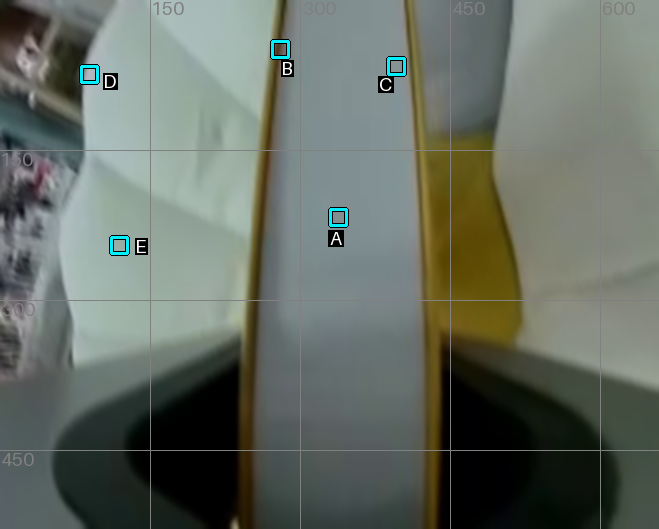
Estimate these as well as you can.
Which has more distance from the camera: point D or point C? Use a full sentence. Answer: Between point C and point D, the object deeper in the scene is point D.
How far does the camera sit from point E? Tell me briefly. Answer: Point E sits 49.3 centimeters from the camera.
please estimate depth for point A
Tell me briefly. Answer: The scene depth at point A is 8.5 centimeters.
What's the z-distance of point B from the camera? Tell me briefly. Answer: The depth of point B is 8.5 centimeters.
